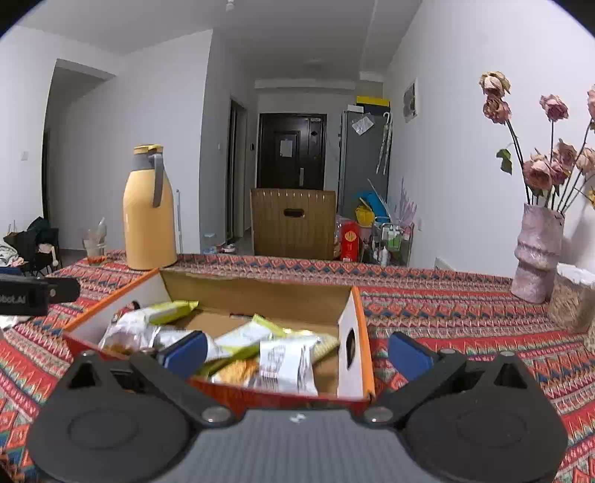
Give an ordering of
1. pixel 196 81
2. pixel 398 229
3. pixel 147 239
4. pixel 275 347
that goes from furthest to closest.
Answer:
pixel 196 81
pixel 398 229
pixel 147 239
pixel 275 347

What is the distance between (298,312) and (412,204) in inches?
74.75

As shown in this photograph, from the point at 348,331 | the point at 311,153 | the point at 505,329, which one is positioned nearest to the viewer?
the point at 348,331

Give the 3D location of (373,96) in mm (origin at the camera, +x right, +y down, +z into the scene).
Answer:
(1007, -2329, 3120)

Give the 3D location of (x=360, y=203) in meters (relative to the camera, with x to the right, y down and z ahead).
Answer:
(0.674, -0.725, 2.951)

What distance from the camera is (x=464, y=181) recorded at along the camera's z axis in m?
1.14

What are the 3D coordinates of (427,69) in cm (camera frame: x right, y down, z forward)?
(92.0, -143.4, 144.4)

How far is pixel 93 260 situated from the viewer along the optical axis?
61.4cm

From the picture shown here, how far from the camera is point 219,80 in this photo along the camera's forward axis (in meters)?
2.56

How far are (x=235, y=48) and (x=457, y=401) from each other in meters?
3.99

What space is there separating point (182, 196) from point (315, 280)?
2543 mm

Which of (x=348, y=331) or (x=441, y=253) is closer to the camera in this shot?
(x=348, y=331)

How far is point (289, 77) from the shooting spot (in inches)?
146.45

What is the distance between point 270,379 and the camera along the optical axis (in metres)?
0.23

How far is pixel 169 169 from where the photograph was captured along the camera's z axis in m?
2.57

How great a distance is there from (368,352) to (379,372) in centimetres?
9.5

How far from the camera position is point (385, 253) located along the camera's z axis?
80.85 inches

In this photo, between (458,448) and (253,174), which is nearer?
(458,448)

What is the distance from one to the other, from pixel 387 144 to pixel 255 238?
2276mm

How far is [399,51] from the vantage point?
6.706 feet

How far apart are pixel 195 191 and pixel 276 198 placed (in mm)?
1793

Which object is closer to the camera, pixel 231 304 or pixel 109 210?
pixel 231 304

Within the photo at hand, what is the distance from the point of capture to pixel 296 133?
14.393 feet
